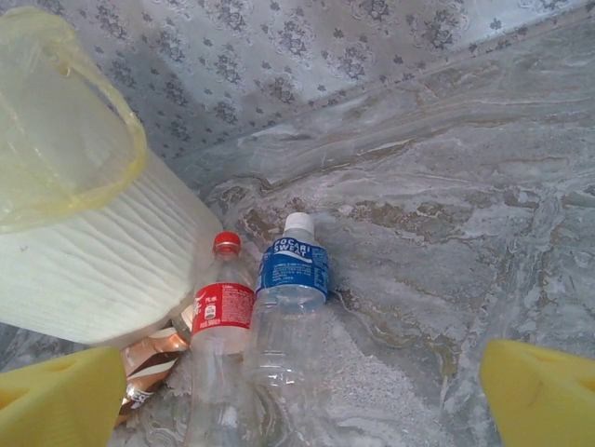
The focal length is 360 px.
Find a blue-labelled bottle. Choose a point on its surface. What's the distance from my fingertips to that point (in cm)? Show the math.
Where the fingertips would meet: pixel (302, 361), depth ≈ 9.3 cm
Blue-labelled bottle: pixel (282, 354), depth ≈ 29.6 cm
Ahead = object depth - fingertip depth = 29.6 - 9.3 = 20.3 cm
Right of the fingertips ≈ -1.5 cm
Down from the fingertips ≈ 7.1 cm
Total distance = √(ahead² + right² + down²) = √(20.3² + (-1.5)² + 7.1²) = 21.6 cm
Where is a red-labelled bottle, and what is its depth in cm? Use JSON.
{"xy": [224, 419], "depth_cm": 33.1}
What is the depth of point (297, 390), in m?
0.311
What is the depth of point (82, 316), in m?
0.349
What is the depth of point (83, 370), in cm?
7.7
